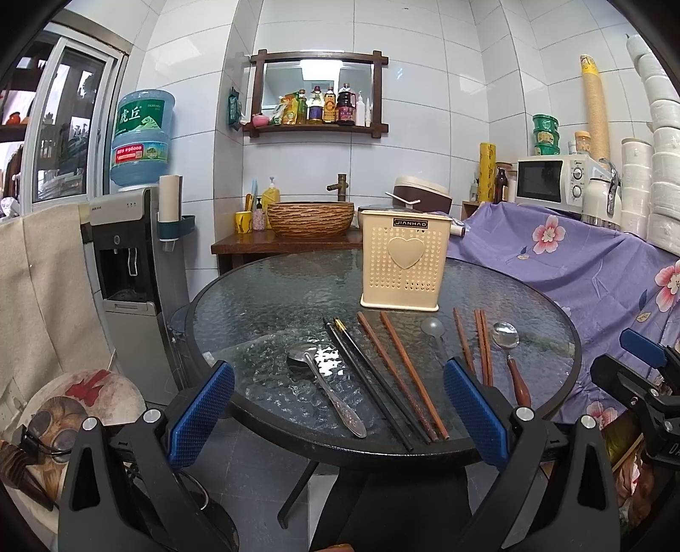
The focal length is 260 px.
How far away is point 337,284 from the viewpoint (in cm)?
55.1

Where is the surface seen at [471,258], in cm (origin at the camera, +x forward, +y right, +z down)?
(89.9, 50.4, -10.3)

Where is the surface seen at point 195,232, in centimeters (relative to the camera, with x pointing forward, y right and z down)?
(98.4, -62.1, -23.0)

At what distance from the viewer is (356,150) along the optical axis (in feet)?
4.25

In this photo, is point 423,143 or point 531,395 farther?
point 423,143

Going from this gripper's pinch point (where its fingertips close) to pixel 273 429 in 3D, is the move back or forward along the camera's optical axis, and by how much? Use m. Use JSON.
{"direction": "forward", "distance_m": 0.062}

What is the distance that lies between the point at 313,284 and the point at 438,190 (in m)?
0.98

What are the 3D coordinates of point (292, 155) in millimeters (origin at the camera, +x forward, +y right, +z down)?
(1280, -255, -709)

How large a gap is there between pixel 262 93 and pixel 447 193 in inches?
45.83

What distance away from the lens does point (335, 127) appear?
1.17m

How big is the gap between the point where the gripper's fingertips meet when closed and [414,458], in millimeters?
122

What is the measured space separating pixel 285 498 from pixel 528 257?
1.22m

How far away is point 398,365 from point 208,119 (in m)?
1.14

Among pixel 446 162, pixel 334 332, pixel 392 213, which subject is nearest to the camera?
pixel 334 332

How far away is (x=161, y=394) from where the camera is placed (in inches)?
35.76

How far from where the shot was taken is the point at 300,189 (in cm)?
134.5

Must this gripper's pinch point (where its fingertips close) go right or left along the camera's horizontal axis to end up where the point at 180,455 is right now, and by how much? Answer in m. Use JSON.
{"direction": "left", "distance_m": 0.048}

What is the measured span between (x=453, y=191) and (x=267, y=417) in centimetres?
157.4

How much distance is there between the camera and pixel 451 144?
129.9 centimetres

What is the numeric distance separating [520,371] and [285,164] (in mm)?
1393

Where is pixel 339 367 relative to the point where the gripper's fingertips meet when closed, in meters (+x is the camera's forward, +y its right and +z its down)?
(0.152, 0.000, 0.057)

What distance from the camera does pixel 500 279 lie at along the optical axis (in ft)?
2.01

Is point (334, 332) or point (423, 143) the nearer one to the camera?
point (334, 332)

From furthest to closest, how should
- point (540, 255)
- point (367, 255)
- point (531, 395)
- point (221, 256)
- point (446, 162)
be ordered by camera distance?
point (446, 162)
point (221, 256)
point (540, 255)
point (367, 255)
point (531, 395)

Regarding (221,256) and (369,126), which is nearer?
(221,256)

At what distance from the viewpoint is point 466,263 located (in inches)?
29.76

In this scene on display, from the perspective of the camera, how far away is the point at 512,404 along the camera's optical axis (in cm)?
20.7
